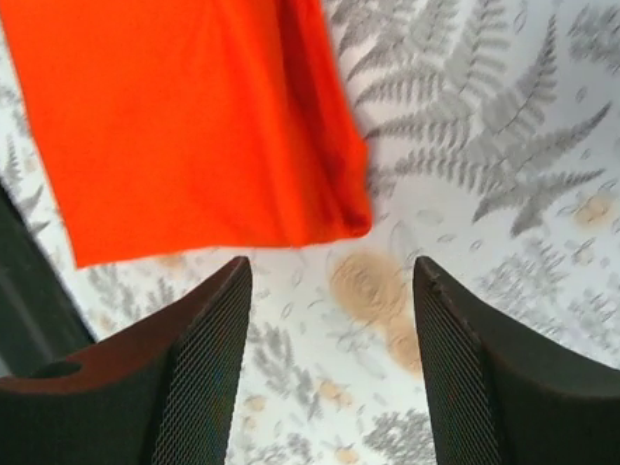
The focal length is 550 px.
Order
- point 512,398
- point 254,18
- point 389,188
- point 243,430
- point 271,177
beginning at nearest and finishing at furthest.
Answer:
point 512,398
point 254,18
point 271,177
point 389,188
point 243,430

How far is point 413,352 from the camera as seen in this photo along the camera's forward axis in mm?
304

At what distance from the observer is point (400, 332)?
303mm

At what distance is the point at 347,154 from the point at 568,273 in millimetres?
117

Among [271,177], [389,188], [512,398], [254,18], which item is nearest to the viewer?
[512,398]

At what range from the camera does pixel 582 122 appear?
224 mm

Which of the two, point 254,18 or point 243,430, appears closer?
point 254,18

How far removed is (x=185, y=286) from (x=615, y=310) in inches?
9.92

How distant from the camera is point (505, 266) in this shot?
0.262 meters

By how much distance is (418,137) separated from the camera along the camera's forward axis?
10.27 inches

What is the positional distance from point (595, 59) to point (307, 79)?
128 millimetres

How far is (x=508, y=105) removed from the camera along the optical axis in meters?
0.236

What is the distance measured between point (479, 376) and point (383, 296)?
22.2cm

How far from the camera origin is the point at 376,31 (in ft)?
0.827

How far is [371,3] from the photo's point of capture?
249 millimetres

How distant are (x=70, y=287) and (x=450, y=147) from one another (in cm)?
31.1

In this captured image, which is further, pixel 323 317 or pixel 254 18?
pixel 323 317

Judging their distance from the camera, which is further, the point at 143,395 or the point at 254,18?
the point at 254,18

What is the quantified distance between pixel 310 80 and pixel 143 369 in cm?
21.0

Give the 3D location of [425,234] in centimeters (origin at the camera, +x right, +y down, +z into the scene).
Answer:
(5.8, 0.1, 27.6)

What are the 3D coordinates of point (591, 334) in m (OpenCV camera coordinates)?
(0.132, 0.048, 0.254)

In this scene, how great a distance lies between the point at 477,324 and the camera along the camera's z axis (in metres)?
0.096

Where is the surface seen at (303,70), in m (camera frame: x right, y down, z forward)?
(-0.003, -0.079, 0.264)
